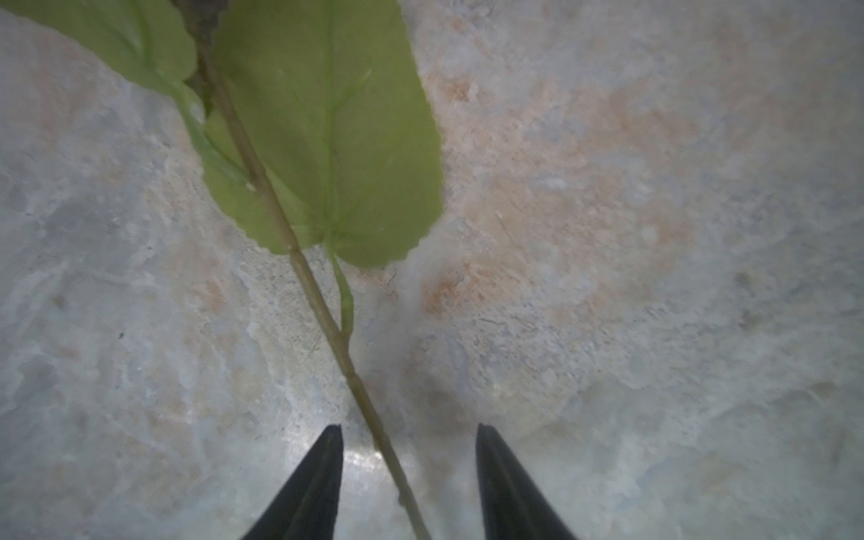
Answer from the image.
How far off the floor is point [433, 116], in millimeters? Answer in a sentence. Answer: It's 0 mm up.
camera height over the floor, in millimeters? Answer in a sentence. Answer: The camera is at 103 mm.
